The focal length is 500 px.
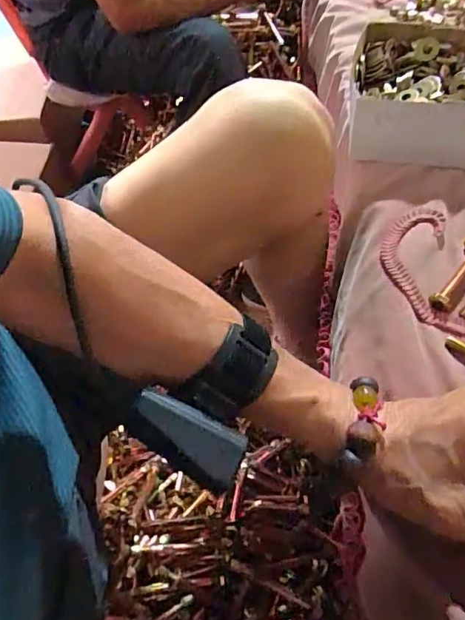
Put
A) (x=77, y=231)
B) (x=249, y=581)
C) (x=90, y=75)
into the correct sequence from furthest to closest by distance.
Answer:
(x=90, y=75) → (x=249, y=581) → (x=77, y=231)

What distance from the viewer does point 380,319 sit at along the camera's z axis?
1.348 ft

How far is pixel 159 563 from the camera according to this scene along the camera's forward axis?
58.9cm

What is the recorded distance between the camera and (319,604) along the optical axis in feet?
1.880

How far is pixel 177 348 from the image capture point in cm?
29.0

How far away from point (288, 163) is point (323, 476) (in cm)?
46.9

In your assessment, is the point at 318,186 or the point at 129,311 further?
the point at 318,186

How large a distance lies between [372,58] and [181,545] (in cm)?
59.9

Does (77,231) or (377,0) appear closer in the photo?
(77,231)

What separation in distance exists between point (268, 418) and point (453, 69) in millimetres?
471

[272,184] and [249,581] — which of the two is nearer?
[272,184]

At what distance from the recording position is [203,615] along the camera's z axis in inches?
22.45

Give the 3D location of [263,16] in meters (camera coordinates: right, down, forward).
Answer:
(0.065, -0.626, 1.034)

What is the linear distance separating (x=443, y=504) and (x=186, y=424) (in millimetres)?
149

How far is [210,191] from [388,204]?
182mm

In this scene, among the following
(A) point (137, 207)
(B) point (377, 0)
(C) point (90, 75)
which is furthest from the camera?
(C) point (90, 75)

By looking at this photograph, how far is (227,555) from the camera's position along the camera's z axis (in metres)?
0.597

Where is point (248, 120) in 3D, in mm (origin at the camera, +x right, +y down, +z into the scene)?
(12, -138, 357)

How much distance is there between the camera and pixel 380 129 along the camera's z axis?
48.5 centimetres

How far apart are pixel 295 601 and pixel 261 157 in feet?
1.597

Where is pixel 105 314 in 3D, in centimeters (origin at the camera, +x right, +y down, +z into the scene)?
(-7.1, 0.2, 27.9)

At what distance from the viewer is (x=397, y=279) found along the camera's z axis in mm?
417

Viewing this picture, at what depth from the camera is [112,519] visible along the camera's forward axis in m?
0.613
